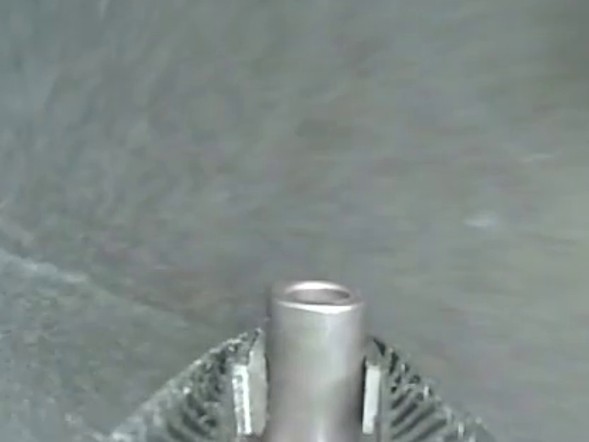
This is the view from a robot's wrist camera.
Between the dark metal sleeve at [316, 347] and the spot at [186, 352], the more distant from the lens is the spot at [186, 352].
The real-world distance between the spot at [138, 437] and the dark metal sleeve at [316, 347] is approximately 3.5 centimetres.
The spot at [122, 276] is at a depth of 16.8 centimetres.
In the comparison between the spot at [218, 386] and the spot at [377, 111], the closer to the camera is the spot at [218, 386].
